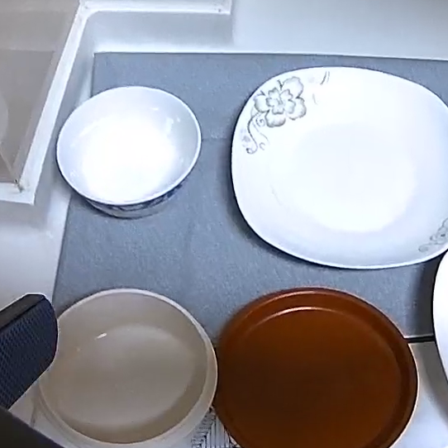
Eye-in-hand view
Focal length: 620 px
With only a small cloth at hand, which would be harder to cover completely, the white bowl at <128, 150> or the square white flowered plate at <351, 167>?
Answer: the square white flowered plate
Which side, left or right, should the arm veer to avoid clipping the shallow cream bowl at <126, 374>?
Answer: right
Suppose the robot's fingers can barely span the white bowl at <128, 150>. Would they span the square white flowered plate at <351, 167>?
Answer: no
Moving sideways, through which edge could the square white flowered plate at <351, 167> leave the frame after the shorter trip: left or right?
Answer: right
